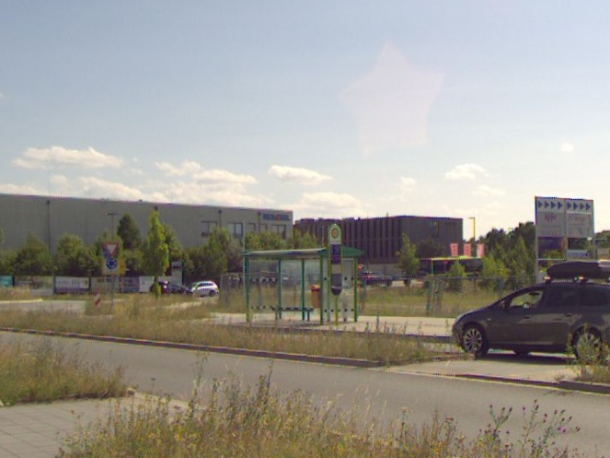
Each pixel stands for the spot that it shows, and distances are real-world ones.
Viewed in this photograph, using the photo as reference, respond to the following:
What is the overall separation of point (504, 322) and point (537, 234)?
16.7ft

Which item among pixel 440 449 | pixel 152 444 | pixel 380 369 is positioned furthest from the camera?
pixel 380 369

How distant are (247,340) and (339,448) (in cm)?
1218

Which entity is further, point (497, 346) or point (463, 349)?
point (497, 346)

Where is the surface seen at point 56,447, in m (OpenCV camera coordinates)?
(-2.08, 1.76, 7.48)

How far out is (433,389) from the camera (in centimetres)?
1220

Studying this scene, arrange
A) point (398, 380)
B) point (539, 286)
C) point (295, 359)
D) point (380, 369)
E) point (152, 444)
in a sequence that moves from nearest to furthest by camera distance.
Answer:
point (152, 444), point (398, 380), point (380, 369), point (295, 359), point (539, 286)

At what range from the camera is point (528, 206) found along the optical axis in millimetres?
22014

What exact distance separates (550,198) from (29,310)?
1833 centimetres

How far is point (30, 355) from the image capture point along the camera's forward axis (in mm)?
13836

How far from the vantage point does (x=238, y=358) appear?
16.8 metres

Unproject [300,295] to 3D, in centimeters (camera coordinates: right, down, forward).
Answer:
(-18, 240, 3384)

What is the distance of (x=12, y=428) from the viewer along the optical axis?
971cm

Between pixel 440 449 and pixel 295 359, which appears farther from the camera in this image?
pixel 295 359

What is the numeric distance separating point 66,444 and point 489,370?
7.59 m

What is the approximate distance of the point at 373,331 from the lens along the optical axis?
677 inches

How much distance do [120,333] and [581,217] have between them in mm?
12284

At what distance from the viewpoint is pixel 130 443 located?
7.06m

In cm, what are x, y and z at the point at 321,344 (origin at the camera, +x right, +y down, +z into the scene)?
(33, 221, 1784)

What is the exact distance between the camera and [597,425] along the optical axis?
30.2 feet

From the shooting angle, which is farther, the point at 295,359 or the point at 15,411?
the point at 295,359

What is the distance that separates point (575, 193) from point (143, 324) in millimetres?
11598

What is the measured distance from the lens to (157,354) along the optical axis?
18259mm
